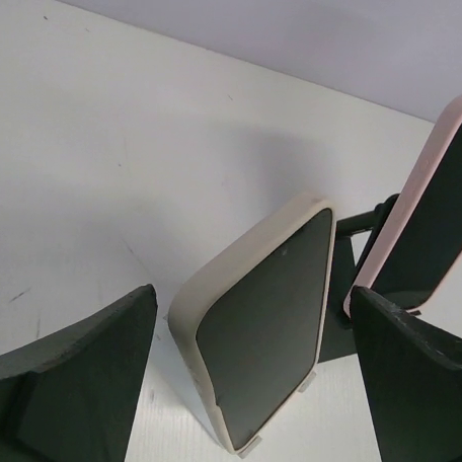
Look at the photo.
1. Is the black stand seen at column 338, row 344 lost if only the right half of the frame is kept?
no
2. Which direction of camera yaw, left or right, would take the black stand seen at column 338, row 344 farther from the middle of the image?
left
